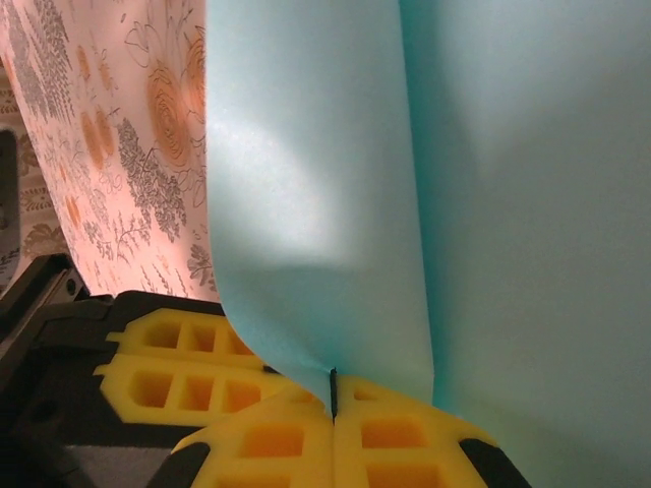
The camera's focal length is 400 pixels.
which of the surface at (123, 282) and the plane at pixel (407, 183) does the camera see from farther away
Probably the surface at (123, 282).

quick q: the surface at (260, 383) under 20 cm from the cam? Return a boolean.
True

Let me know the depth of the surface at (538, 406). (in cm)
Looks like 7.3 cm.

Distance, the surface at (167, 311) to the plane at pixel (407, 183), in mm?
Around 90 mm.

